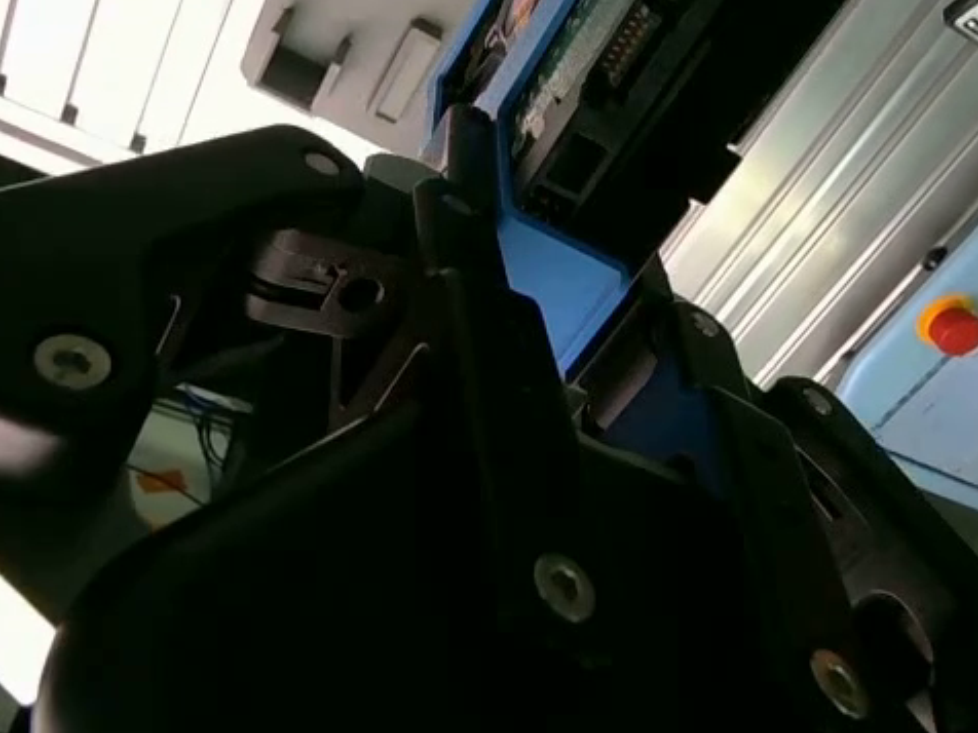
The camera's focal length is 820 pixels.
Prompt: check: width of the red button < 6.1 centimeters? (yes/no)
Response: yes

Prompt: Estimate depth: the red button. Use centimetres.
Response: 48.1

